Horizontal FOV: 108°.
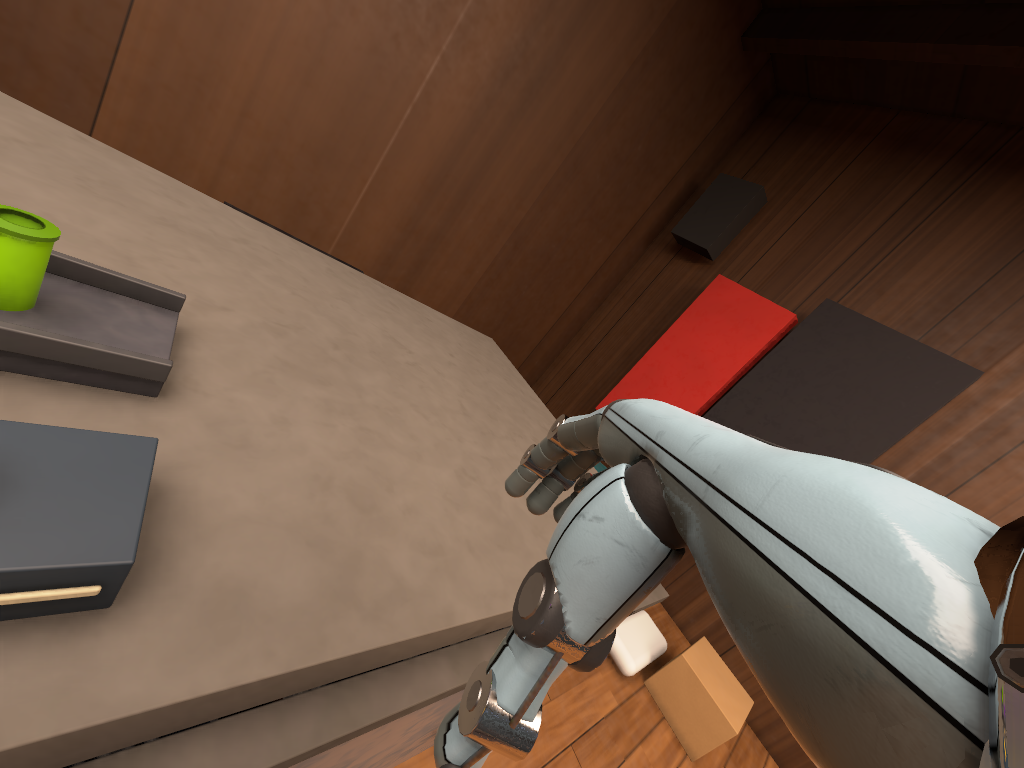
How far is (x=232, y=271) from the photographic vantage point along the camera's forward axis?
2.179ft

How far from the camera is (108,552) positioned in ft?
0.748

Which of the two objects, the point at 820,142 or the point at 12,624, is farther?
the point at 820,142

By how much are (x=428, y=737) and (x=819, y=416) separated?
2264mm

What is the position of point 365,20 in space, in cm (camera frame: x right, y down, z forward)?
(-61.3, -152.2, 156.9)

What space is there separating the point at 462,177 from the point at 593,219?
1072mm

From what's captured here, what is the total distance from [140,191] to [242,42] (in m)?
1.299

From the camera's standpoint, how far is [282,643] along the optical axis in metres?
0.291

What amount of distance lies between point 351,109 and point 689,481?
2228 mm

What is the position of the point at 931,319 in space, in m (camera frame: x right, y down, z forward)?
(2.198, -0.338, 1.963)

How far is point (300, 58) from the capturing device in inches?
61.01

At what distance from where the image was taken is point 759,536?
0.197ft

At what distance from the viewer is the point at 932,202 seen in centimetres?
208.0

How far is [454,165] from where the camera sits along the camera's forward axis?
2.081 meters

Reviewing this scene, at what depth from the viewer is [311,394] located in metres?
0.541

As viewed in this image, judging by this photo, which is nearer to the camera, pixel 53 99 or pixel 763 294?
pixel 53 99

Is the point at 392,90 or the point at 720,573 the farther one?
the point at 392,90

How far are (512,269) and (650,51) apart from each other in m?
1.469

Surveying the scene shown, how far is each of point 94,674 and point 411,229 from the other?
2267mm

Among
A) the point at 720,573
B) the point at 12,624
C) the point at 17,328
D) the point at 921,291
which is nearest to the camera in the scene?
the point at 720,573

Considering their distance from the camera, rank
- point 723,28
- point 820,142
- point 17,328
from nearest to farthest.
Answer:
point 17,328, point 723,28, point 820,142

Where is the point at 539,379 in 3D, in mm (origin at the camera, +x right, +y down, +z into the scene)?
(264, -43, 3600)

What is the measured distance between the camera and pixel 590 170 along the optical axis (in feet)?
8.171
